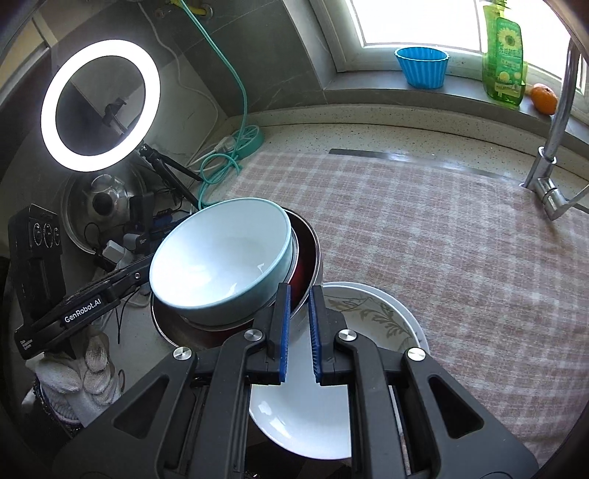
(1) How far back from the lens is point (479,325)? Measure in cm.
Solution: 17.7 centimetres.
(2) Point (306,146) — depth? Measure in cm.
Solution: Maybe 48.6 centimetres.
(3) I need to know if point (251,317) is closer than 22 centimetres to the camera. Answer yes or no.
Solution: Yes.
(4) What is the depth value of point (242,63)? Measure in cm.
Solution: That's 43.6 centimetres.
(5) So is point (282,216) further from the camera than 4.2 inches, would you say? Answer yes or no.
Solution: Yes.
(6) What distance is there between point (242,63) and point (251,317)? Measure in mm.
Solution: ~575 millimetres
